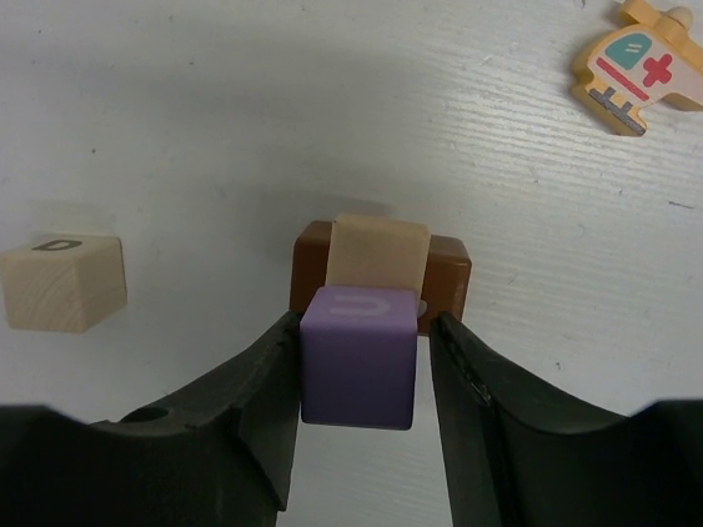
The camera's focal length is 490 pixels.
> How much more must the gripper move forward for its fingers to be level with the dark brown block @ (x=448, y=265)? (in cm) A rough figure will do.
about 2 centimeters
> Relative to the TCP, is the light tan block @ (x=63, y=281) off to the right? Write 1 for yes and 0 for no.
0
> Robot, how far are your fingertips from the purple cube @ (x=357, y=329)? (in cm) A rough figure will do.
about 3 centimeters
